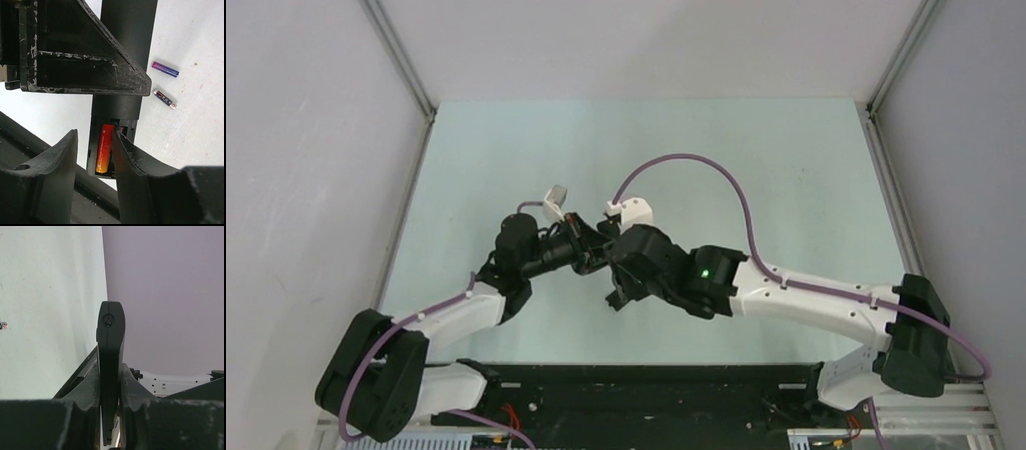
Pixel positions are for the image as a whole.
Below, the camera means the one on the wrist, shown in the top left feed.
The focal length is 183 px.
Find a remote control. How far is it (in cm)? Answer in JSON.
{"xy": [117, 109], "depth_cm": 13.9}
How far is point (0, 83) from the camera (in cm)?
34.3
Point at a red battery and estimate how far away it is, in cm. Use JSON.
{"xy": [105, 150], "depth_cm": 14.8}
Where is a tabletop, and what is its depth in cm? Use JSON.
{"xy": [206, 130], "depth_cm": 28.8}
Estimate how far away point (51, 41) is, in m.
0.116
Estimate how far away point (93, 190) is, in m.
0.330
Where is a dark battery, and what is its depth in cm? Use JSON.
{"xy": [163, 99], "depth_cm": 28.8}
